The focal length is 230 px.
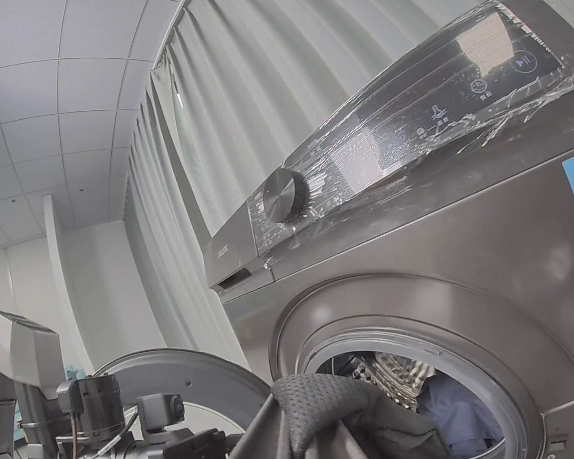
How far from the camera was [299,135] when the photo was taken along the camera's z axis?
3.043 ft

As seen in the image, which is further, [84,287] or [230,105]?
[84,287]

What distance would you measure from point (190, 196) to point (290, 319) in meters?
1.551

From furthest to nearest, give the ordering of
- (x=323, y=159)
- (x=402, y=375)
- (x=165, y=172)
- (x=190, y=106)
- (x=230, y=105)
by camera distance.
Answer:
1. (x=165, y=172)
2. (x=190, y=106)
3. (x=230, y=105)
4. (x=402, y=375)
5. (x=323, y=159)

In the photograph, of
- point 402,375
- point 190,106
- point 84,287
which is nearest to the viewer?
point 402,375

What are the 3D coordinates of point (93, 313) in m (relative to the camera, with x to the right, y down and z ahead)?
(-2.913, 1.136, 2.705)

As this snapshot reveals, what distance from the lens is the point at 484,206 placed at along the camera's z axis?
13.0 cm

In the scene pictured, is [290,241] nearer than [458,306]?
No

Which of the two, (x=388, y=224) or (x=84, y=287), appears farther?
(x=84, y=287)

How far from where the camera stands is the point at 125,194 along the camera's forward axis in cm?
326.4

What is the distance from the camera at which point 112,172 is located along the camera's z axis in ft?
9.025

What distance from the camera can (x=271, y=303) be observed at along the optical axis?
322 millimetres

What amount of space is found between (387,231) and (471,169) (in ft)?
0.266

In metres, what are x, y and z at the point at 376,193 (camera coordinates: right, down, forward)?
(0.072, -0.031, 0.183)

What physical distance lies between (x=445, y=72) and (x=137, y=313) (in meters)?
4.044

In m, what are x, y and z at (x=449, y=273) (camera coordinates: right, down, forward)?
(0.125, 0.031, 0.154)

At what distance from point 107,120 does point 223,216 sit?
2.042 m

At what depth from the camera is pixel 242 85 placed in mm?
1121

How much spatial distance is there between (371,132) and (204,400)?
42.9cm

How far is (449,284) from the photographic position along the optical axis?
0.515ft

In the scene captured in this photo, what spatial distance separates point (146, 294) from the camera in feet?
10.711

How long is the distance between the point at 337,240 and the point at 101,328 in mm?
3958

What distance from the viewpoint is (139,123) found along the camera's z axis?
7.258 feet
